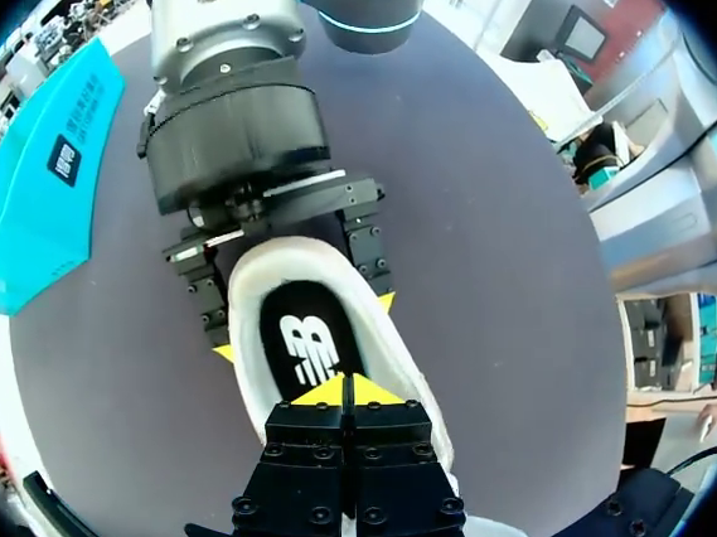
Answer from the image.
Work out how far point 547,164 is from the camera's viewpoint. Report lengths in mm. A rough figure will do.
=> About 290 mm
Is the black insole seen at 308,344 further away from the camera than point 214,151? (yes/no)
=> Yes
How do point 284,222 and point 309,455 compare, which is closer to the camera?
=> Point 309,455
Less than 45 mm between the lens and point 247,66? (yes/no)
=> No
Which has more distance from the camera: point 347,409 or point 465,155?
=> Point 465,155
